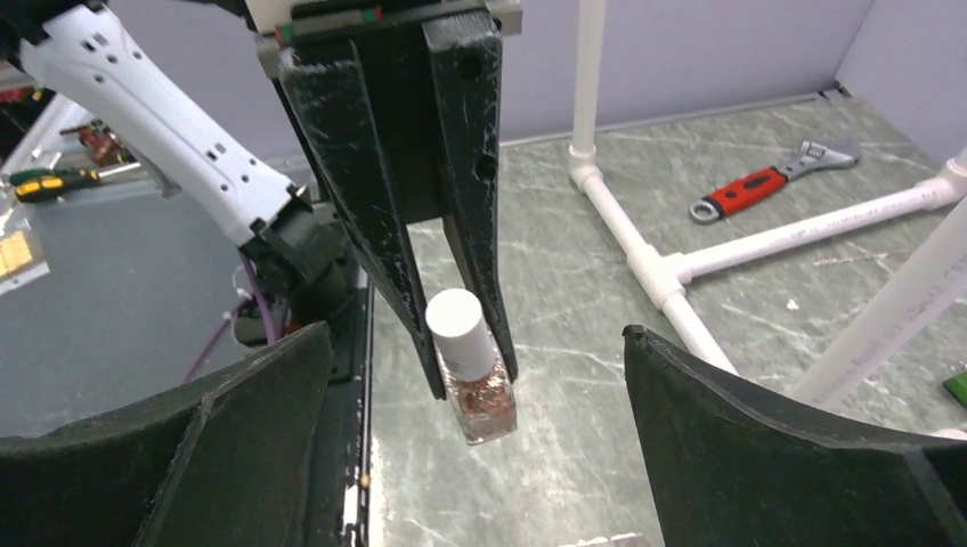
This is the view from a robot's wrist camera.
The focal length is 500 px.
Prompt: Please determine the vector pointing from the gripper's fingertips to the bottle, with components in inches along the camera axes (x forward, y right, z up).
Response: (-0.3, 0.0, -0.2)

